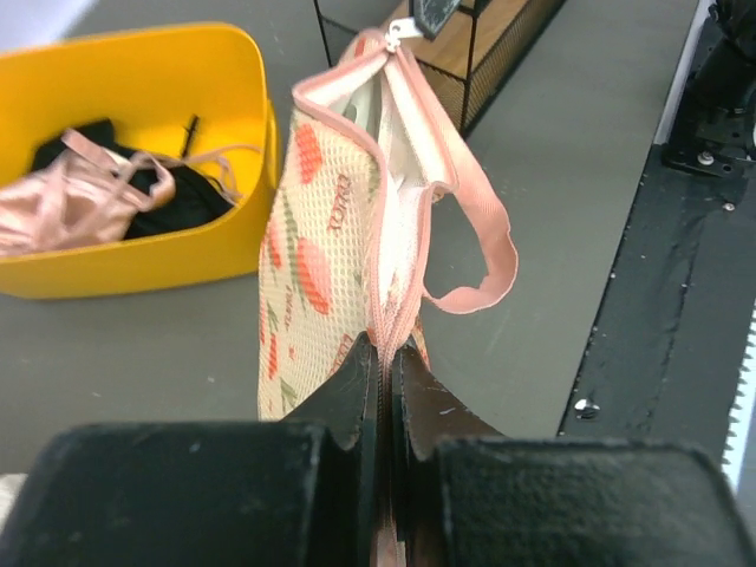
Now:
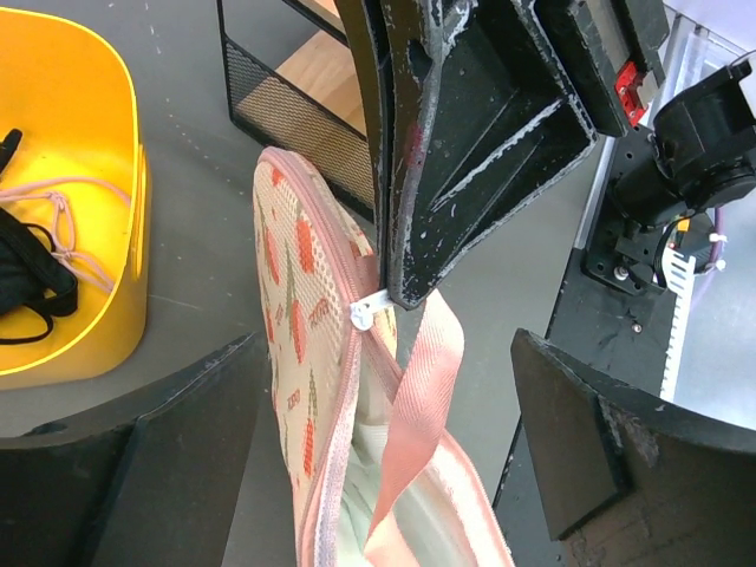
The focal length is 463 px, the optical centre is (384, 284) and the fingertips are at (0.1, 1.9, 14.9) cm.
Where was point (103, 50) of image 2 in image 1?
[242, 40]
